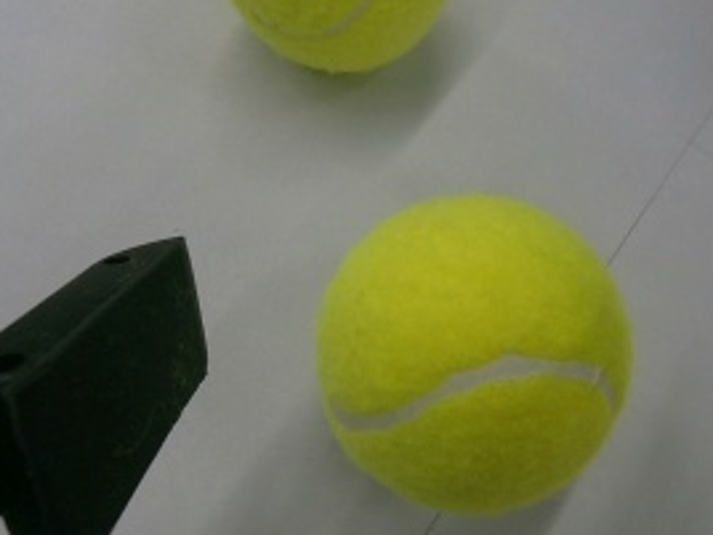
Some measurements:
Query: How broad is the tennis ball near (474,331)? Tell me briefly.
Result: Probably around 2.3 inches.
